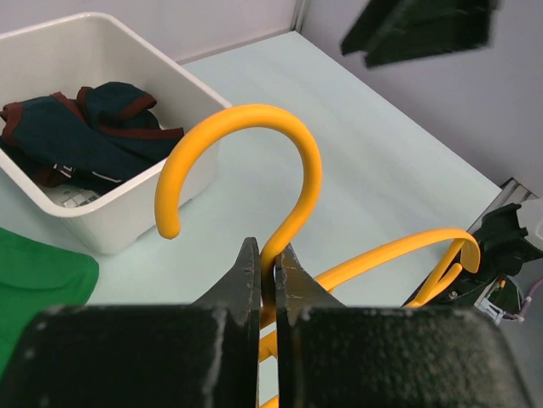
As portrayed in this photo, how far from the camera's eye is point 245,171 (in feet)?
2.120

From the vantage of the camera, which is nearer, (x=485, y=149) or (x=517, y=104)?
(x=517, y=104)

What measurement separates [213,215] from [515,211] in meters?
0.477

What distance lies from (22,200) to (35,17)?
31.1 centimetres

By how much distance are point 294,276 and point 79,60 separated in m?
0.667

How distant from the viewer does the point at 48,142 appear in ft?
1.394

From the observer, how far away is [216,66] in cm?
82.0

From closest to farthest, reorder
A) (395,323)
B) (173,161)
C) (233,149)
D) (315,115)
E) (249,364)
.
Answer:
(395,323)
(249,364)
(173,161)
(233,149)
(315,115)

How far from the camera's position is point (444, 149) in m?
0.795

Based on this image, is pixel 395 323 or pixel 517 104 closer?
pixel 395 323

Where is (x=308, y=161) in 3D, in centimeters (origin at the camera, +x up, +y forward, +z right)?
(1.4, 10.9, 1.2)

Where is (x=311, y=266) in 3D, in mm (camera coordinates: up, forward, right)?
(-105, 556, 67)

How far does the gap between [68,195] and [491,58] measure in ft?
2.797

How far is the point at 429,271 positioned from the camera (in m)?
0.593

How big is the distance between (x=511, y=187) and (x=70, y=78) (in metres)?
0.953

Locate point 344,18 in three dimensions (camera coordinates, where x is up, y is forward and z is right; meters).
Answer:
(0.501, 0.896, 0.198)

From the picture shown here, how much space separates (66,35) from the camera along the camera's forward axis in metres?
0.554

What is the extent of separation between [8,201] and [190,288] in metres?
0.322

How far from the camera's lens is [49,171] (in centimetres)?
44.5

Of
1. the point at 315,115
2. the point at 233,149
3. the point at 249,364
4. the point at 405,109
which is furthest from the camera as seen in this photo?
the point at 405,109

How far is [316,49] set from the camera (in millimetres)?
953

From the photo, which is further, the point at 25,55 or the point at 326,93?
the point at 326,93

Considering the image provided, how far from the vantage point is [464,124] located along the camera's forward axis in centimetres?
79.3
